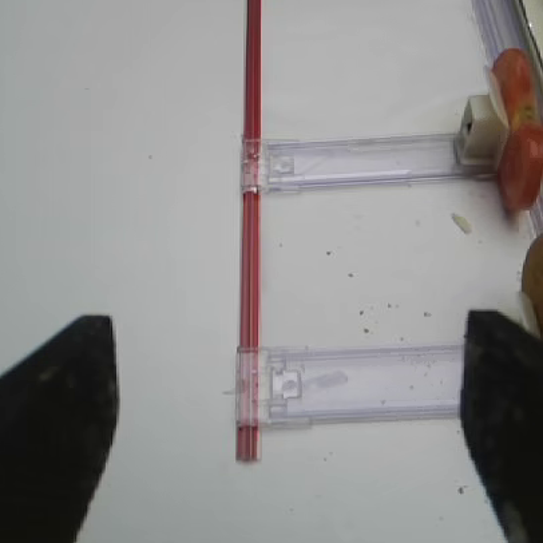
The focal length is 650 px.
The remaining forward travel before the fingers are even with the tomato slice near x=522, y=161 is 0.223m.
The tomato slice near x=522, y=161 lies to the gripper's right.
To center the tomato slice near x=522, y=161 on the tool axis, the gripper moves 0.125m right and 0.032m down.
